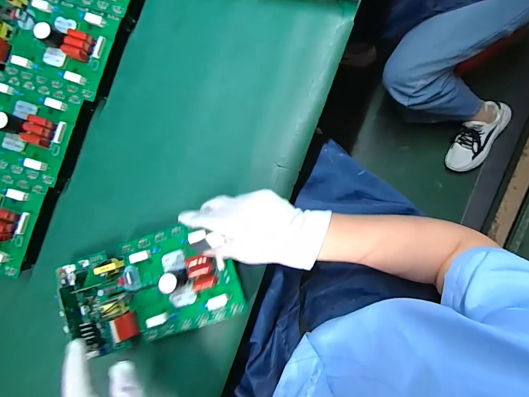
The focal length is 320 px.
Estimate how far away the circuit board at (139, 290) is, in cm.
38.5
